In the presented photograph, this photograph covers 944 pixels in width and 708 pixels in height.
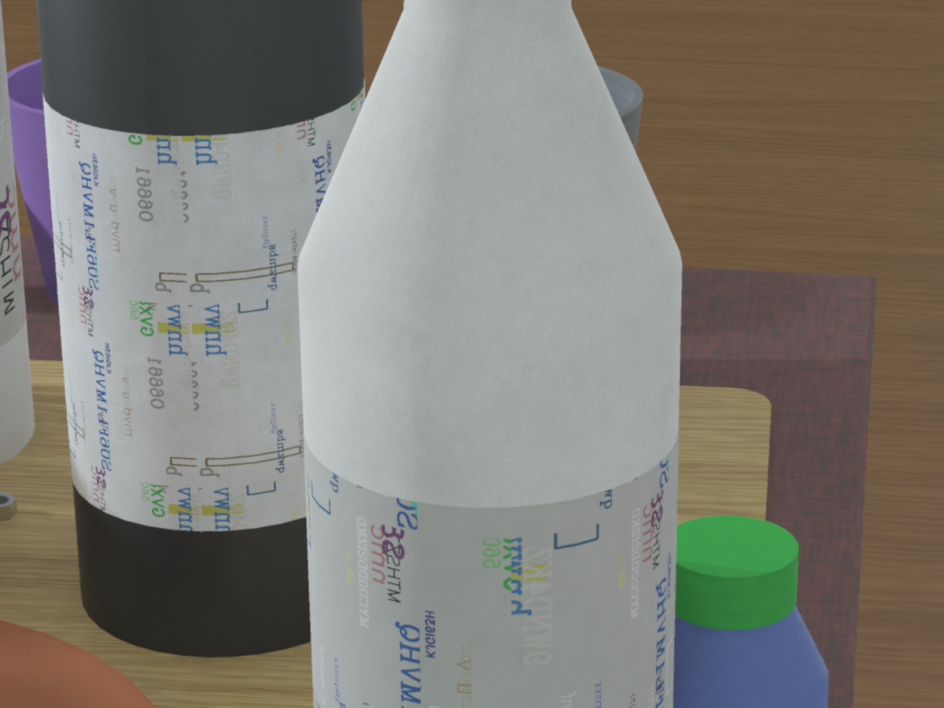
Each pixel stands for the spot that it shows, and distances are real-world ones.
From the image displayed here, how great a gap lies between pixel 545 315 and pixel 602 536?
0.163 ft

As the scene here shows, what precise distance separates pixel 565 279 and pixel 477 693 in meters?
0.087

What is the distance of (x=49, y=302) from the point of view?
1025 mm

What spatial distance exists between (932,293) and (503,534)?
8.082 ft

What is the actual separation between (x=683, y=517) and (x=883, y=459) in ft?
5.690

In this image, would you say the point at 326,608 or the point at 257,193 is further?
the point at 257,193

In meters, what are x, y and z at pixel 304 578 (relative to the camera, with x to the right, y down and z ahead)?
(-0.047, 0.063, 0.769)

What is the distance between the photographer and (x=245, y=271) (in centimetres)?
72.6

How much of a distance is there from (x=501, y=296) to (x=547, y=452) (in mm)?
33

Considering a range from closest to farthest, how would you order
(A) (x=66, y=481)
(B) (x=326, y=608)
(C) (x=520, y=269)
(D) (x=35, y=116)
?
(C) (x=520, y=269)
(B) (x=326, y=608)
(A) (x=66, y=481)
(D) (x=35, y=116)

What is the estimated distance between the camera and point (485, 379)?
50.9 centimetres

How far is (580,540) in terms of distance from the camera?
0.526 meters

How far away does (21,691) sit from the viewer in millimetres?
723

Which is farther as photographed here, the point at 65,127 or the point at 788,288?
the point at 788,288

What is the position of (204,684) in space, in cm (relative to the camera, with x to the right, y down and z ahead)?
(-7.4, 9.2, 75.6)

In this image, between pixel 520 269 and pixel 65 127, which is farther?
pixel 65 127

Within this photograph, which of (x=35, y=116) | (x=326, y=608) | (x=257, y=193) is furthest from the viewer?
(x=35, y=116)

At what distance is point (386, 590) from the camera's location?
1.748 feet

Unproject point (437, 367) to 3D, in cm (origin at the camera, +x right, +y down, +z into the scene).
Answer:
(-0.6, 0.3, 50.9)

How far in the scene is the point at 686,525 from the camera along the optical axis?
612mm

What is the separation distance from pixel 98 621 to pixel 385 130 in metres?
0.311

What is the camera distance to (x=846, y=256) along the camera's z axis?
3035 mm

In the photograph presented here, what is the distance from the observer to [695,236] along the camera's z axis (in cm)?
309.9
